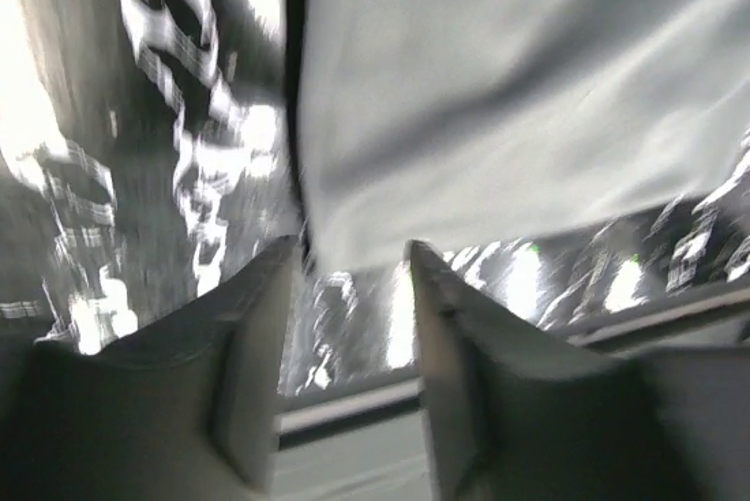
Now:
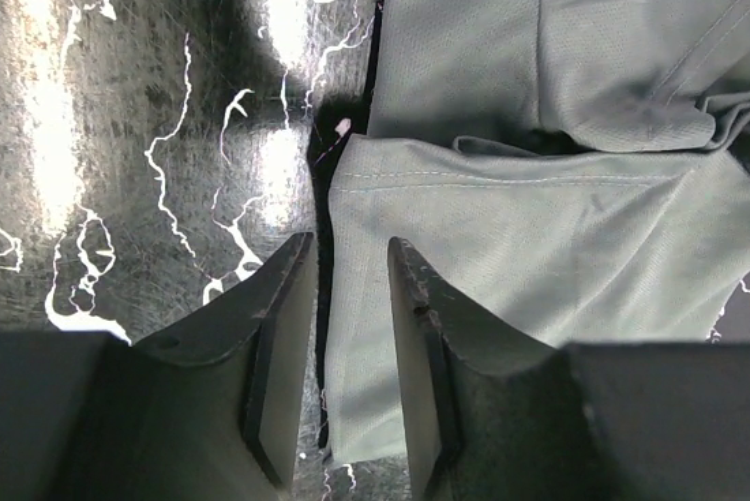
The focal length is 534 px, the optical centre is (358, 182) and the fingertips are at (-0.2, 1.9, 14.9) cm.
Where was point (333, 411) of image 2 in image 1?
[314, 185]
